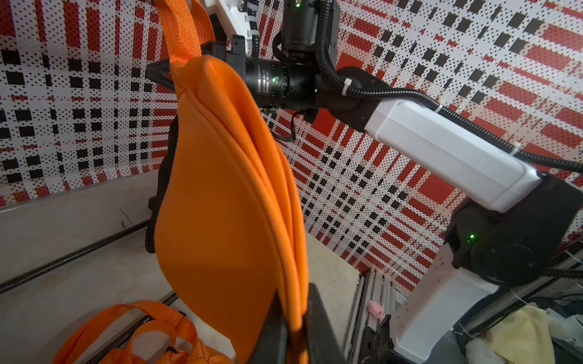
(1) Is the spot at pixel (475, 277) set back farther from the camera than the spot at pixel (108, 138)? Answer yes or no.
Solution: no
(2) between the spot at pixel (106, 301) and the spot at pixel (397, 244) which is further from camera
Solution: the spot at pixel (397, 244)
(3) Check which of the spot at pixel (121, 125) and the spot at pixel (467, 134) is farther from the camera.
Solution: the spot at pixel (121, 125)
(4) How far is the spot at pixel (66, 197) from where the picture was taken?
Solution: 474mm
